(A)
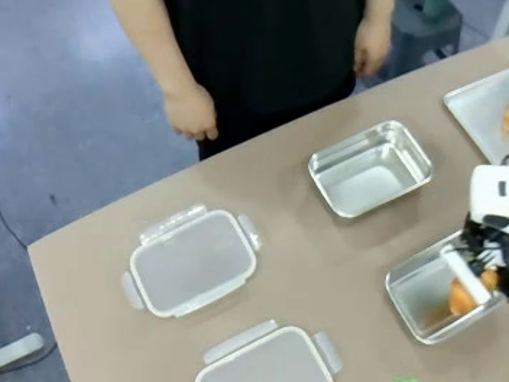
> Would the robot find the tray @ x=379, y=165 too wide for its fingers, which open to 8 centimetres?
Yep.
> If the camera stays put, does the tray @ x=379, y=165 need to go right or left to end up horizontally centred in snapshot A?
Left.
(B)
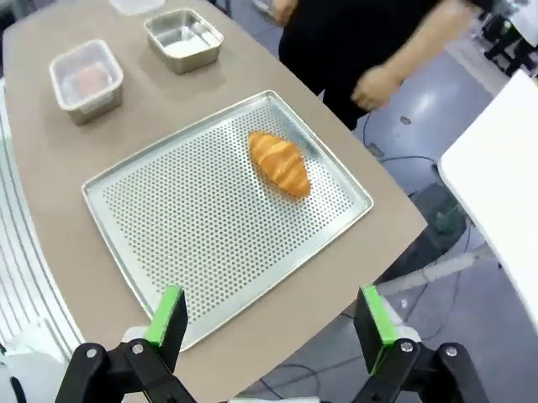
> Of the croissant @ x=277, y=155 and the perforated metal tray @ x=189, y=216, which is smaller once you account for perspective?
The croissant.
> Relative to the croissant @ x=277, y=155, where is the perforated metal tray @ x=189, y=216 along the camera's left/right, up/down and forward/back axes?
Left 13.7 centimetres, down 9.5 centimetres, back 1.4 centimetres.
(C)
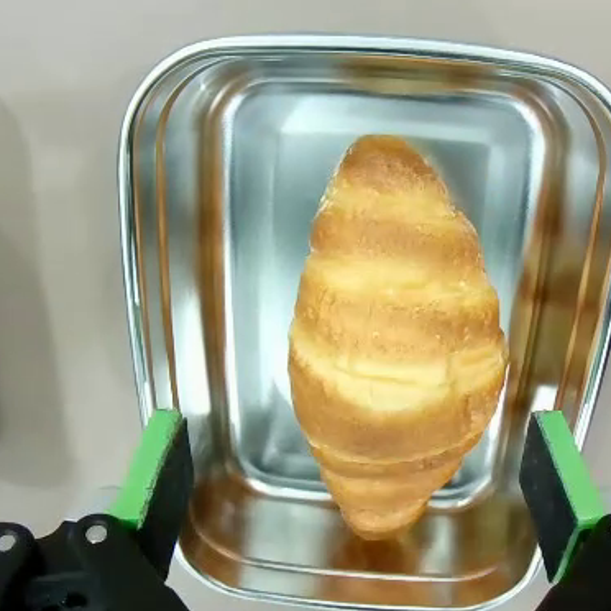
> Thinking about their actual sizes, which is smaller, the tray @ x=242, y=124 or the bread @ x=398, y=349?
The bread.
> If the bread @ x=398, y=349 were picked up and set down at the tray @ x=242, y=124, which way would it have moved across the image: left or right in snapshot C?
Left.
